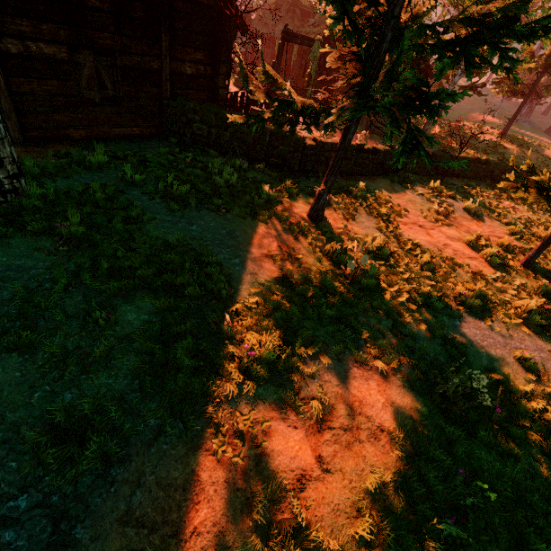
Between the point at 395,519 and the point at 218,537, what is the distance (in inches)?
77.8

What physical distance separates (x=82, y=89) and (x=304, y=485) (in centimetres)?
995

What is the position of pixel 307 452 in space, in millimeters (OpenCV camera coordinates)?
(385, 2115, 3439)

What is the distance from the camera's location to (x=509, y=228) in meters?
10.3

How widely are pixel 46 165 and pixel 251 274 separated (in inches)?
219

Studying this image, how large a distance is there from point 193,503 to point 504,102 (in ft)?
224

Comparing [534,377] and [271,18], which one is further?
[271,18]

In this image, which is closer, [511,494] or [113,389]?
[113,389]

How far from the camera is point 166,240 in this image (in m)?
5.27

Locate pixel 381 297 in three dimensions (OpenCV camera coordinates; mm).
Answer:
(2148, 455, 5861)

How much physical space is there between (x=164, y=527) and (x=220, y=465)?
0.69 m

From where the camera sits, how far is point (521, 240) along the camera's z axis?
973 cm

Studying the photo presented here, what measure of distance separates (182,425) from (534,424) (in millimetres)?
5249

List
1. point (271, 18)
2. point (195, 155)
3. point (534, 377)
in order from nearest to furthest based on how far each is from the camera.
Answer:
point (534, 377)
point (195, 155)
point (271, 18)

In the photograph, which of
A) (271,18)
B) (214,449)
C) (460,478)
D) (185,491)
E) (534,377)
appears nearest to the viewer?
(185,491)

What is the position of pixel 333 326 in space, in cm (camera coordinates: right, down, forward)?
(98, 87, 487)

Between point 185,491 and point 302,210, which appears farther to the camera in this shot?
point 302,210

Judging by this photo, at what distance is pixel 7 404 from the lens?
2.89 metres

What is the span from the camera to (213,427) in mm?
3308

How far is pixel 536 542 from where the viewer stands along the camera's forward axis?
343 cm

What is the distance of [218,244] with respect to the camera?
18.7ft

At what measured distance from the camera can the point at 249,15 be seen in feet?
109

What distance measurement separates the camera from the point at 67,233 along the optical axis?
4.80m
